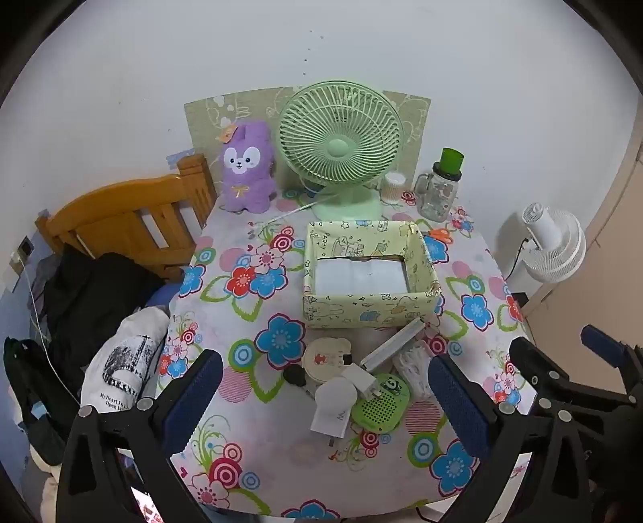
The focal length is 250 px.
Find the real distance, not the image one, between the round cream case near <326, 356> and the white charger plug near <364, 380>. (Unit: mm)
78 millimeters.
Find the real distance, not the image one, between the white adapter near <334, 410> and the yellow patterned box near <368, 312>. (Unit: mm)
145 millimeters.
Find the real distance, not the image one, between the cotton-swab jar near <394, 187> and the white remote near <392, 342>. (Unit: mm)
395 millimeters.
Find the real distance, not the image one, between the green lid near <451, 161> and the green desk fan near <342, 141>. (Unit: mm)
274 millimeters.
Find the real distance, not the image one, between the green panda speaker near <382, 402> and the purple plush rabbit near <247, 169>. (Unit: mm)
524 millimeters.
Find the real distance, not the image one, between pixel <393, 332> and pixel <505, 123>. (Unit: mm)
661 millimeters.
